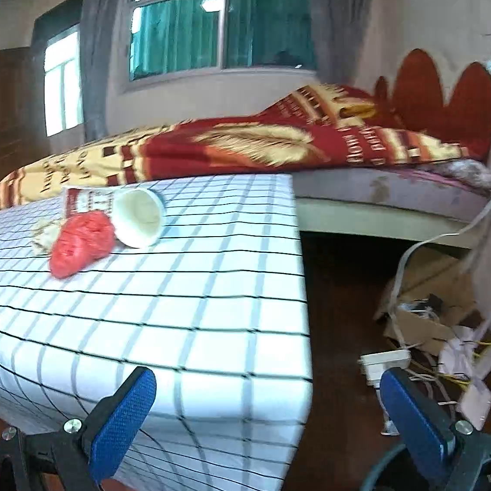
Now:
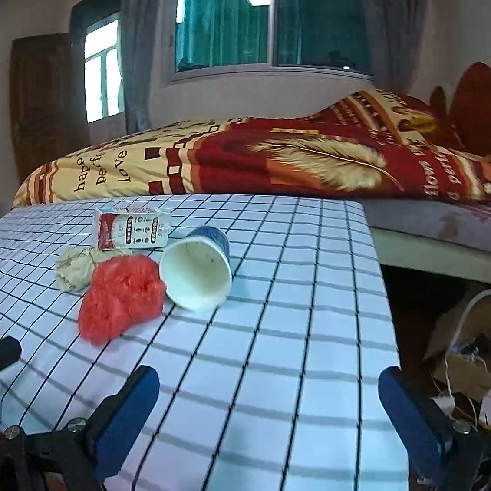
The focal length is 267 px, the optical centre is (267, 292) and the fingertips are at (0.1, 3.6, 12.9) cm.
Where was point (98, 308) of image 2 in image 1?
[65, 246]
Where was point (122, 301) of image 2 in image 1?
[83, 239]
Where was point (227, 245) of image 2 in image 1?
[166, 205]
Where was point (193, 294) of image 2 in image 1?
[136, 237]
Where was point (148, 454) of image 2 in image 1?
[93, 333]
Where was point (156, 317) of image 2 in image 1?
[108, 255]
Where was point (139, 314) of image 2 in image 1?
[95, 249]
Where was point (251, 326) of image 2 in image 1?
[178, 250]
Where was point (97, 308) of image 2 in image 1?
[64, 246]
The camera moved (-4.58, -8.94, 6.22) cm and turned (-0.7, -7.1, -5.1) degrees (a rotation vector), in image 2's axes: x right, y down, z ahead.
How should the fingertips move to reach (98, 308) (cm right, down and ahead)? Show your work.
Same point in image 1: (65, 246)
Lens distortion: too large to triangulate
Depth ≈ 20.6 cm
Right of the camera ≈ -15.3 cm
Down from the camera ≈ 1.5 cm
From the fingertips = (right, down, depth) - fingertips = (-15.3, 1.5, 20.6) - (0.1, 3.6, 12.9) = (-15.4, -2.1, 7.7) cm
Between the fingers? no
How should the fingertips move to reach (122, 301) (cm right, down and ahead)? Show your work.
Same point in image 1: (83, 239)
Lens distortion: too large to triangulate
Depth ≈ 21.3 cm
Right of the camera ≈ -13.0 cm
Down from the camera ≈ 0.8 cm
From the fingertips = (right, down, depth) - fingertips = (-13.0, 0.8, 21.3) - (0.1, 3.6, 12.9) = (-13.1, -2.8, 8.4) cm
Between the fingers? no
